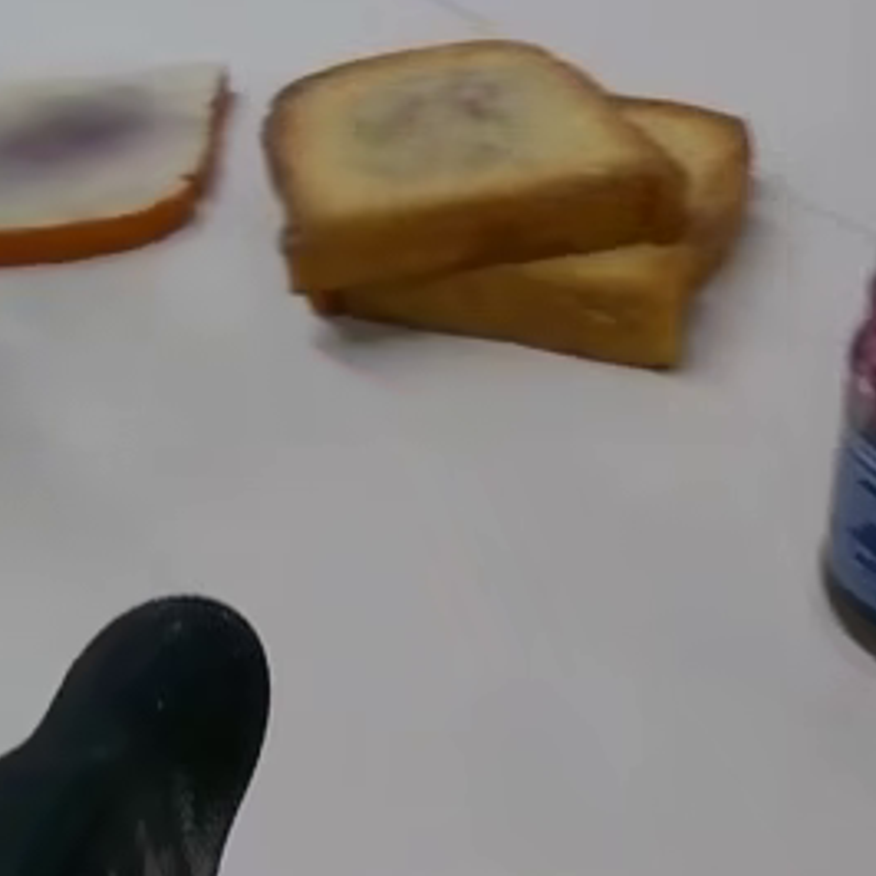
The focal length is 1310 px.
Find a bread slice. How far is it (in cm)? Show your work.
Position in the image: (479, 153)
Edges: (277, 185), (638, 129)
Span in pixels = sqrt((638 - 277)^2 + (185 - 129)^2) = 365 px
Actual span: about 10.4 cm
Distance from the camera = focal length * actual span / span in pixels = 1310 * 10.4 / 365 = 37.3 cm
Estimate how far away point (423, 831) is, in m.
0.238
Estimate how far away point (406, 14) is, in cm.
55.4
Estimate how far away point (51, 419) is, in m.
0.339
